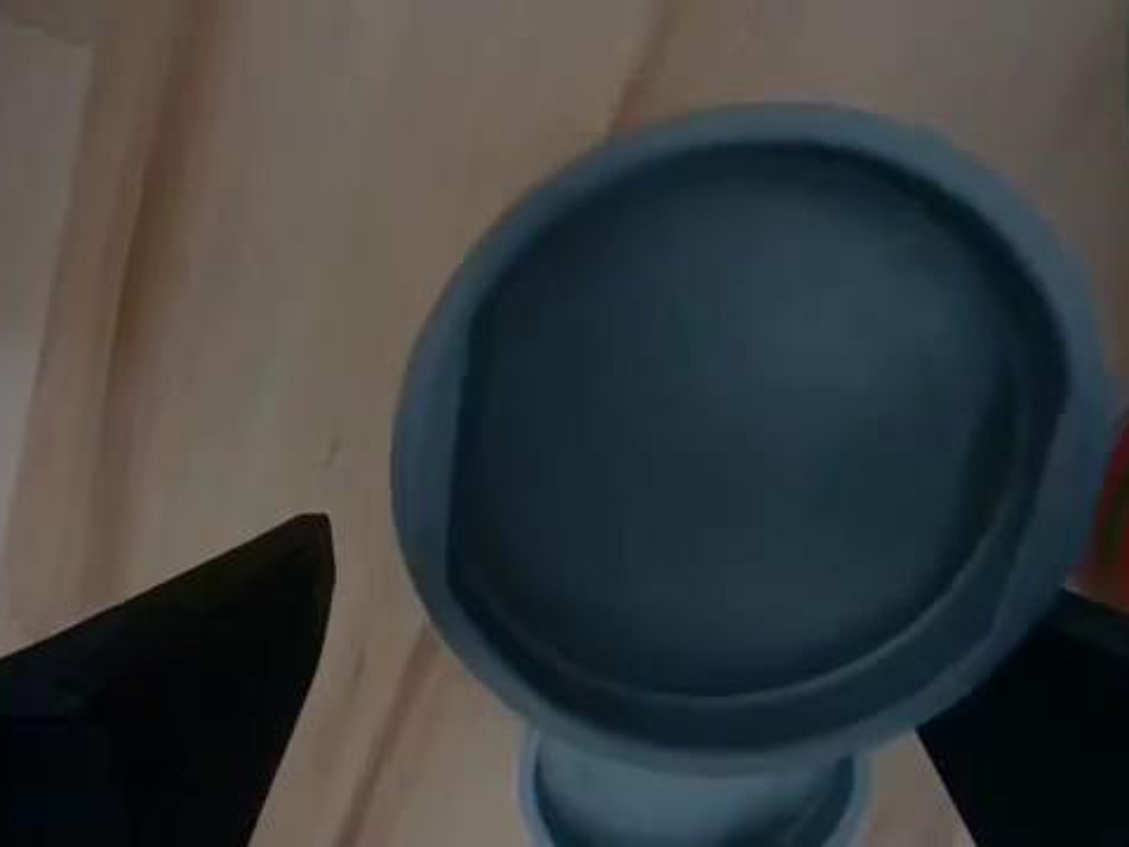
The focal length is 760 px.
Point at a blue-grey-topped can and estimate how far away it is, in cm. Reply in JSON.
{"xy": [751, 424], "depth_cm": 7.9}
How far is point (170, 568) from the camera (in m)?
0.165
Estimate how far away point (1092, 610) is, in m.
0.076
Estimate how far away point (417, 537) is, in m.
0.073
